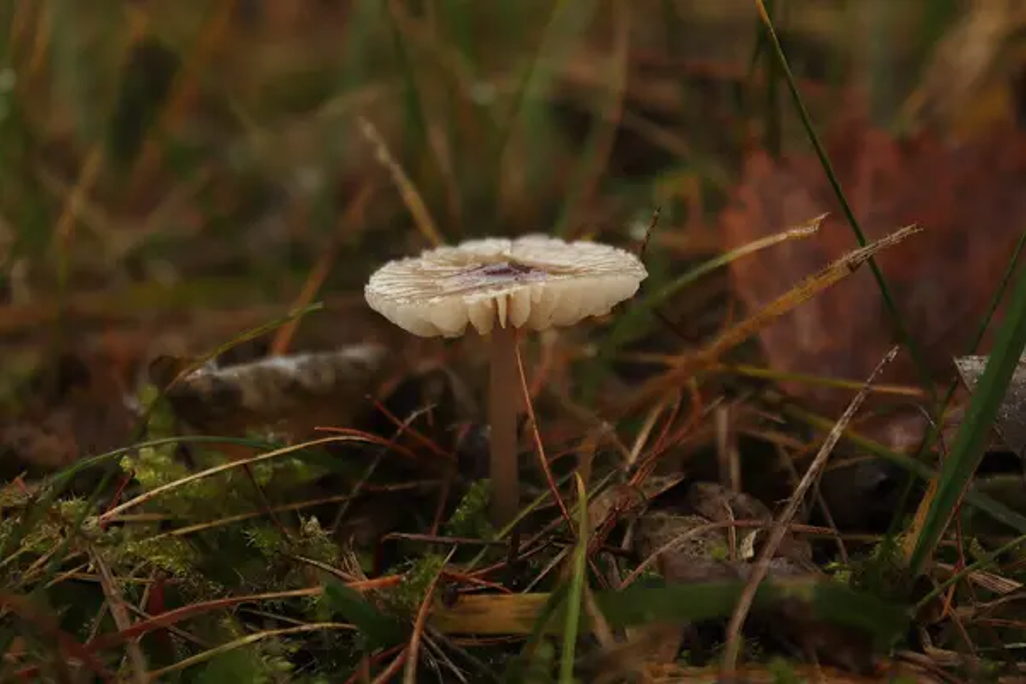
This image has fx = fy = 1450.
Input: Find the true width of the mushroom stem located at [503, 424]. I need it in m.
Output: The mushroom stem located at [503, 424]: about 0.003 metres.
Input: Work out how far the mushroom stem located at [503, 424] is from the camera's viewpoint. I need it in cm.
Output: Close to 15.7 centimetres.
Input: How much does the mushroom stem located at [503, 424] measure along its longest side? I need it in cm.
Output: around 2.1 centimetres
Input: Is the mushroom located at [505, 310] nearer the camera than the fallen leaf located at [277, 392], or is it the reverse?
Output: That's the mushroom.
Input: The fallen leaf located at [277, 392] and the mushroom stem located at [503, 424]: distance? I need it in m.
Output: Roughly 0.030 metres.
